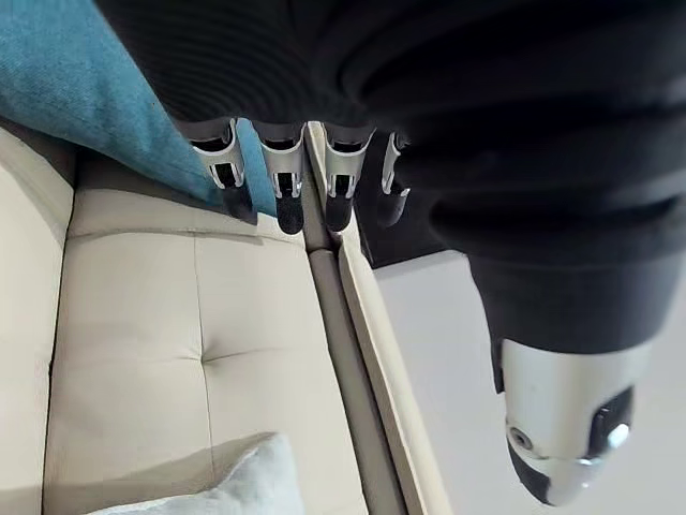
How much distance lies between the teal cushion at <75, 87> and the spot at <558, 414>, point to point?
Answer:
about 51.7 centimetres
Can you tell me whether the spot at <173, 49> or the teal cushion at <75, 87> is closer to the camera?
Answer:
the spot at <173, 49>
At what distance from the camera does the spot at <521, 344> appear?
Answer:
about 7.6 centimetres
